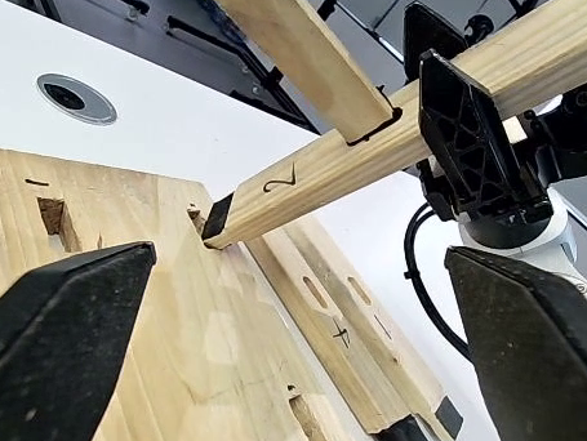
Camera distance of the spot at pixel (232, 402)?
Roughly 183 mm.
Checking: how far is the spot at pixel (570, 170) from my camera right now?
Depth: 189 mm.
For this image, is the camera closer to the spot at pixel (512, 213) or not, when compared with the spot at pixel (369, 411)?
yes
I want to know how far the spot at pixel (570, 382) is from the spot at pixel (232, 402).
About 157 mm.
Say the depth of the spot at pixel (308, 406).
Close to 210 mm.
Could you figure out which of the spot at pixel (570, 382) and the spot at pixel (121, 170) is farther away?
The farther one is the spot at pixel (121, 170).
